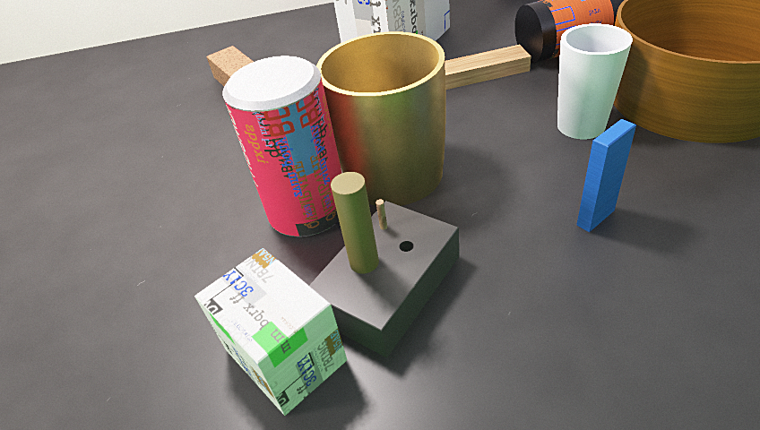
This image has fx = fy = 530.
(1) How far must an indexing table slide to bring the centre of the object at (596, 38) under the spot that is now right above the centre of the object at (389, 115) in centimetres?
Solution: 17.4 centimetres
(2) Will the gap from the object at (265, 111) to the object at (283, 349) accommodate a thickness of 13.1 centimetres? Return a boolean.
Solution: False
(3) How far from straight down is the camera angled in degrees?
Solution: 47°
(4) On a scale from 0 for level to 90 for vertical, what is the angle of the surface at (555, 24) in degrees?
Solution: 56°
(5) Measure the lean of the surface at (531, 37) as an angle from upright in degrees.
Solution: 0°
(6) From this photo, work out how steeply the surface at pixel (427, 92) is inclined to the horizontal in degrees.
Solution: 90°
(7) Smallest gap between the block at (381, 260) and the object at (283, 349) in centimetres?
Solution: 0.5 centimetres
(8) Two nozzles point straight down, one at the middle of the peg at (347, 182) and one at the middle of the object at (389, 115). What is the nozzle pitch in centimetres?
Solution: 12.6 centimetres
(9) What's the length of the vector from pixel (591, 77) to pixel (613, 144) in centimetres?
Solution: 10.5 centimetres
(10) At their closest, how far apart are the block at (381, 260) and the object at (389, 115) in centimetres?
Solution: 2.2 centimetres
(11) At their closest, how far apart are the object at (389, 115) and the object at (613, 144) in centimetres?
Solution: 10.8 centimetres
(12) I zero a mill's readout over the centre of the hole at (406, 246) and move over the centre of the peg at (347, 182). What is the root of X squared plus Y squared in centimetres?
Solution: 3.0 centimetres
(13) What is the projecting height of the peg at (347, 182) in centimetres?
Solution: 6.8 centimetres
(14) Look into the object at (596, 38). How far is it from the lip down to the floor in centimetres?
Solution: 8.0 centimetres
